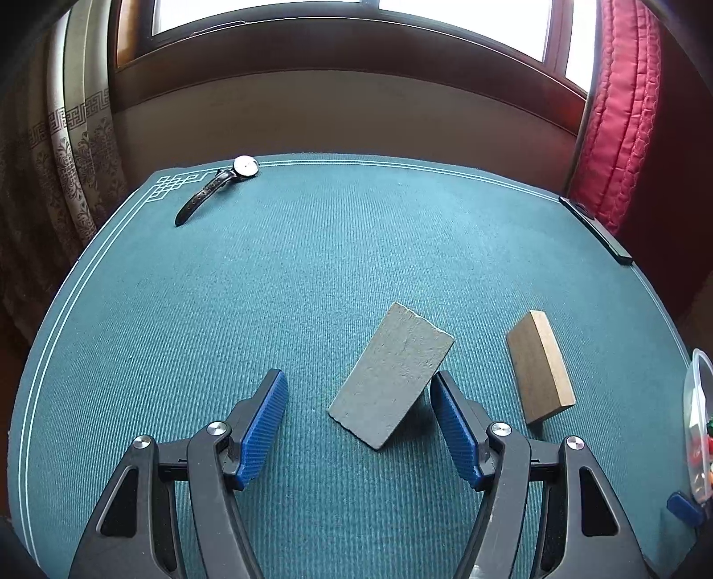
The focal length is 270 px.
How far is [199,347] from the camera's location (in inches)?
5.25

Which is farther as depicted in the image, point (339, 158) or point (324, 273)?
point (339, 158)

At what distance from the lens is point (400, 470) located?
4.07 inches

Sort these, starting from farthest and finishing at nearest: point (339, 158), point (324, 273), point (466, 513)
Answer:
point (339, 158) > point (324, 273) > point (466, 513)

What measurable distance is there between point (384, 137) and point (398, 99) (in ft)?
0.270

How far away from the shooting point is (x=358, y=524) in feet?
0.282

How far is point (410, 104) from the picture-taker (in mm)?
407

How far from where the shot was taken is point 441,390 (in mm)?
103

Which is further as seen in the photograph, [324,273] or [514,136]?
[514,136]

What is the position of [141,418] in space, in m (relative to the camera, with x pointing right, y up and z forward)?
(-0.112, -0.061, 0.100)

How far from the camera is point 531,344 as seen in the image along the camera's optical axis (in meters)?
0.129

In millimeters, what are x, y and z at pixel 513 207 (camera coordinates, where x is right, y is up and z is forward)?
(194, 116, 286)

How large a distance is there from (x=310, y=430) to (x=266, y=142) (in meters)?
0.510

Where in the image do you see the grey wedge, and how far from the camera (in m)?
(392,377), 0.106 m

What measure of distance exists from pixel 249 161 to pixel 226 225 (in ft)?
0.372

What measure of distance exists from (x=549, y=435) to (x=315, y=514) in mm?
129

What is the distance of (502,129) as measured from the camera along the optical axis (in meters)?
0.429

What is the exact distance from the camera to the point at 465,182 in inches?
12.18
